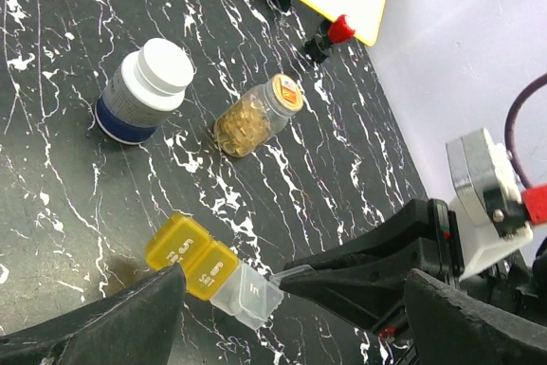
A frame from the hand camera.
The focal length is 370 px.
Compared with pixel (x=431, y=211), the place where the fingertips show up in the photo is lower.
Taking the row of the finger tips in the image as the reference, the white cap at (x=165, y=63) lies above it.
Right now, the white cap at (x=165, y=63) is 20.3 centimetres from the gripper tips.
